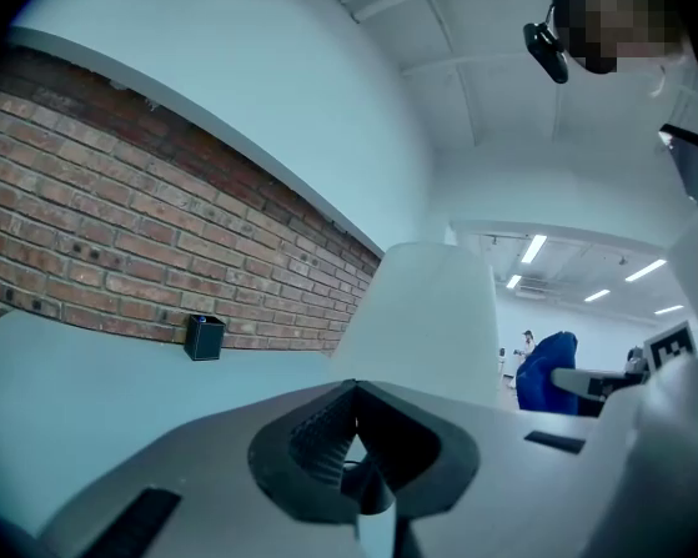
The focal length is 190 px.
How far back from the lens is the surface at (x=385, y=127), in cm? About 106.3 cm from the camera.
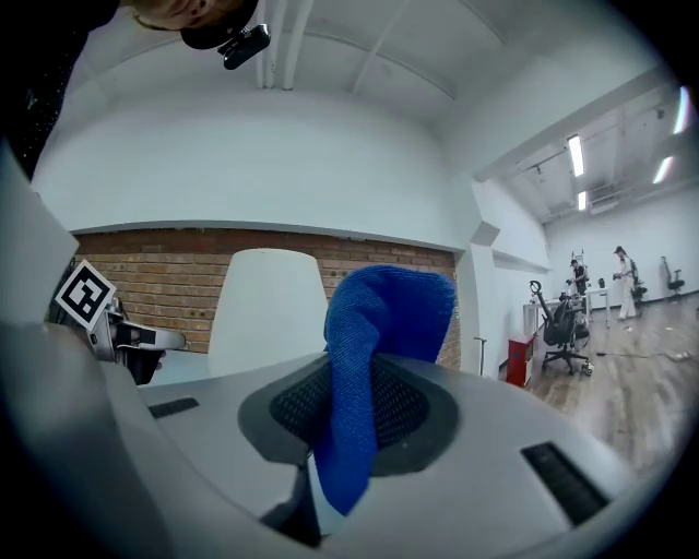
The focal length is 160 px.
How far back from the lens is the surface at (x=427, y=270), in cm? About 127.1 cm from the camera.
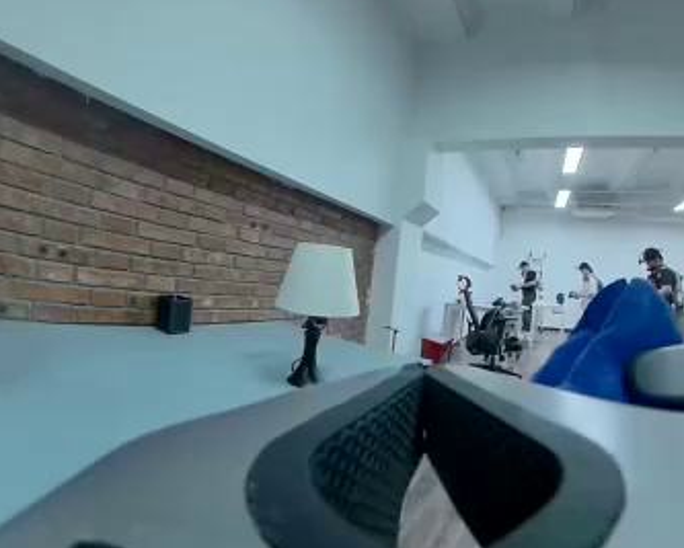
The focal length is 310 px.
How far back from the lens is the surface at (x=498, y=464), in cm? About 7.4 cm from the camera.
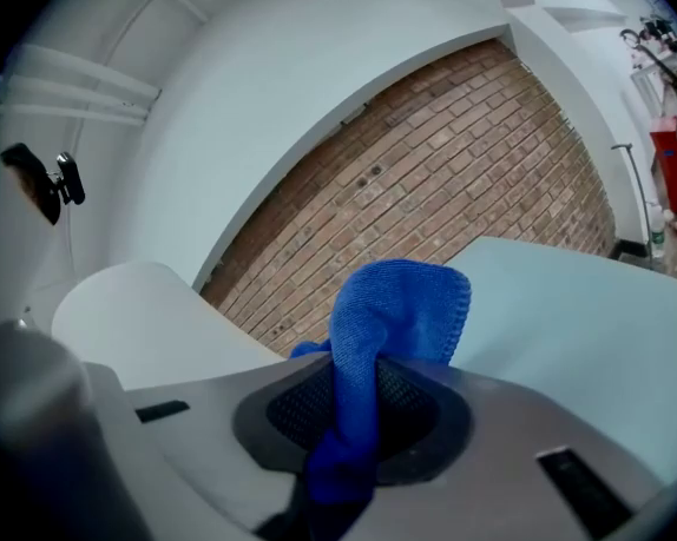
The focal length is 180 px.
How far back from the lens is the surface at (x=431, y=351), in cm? About 9.9 cm from the camera.
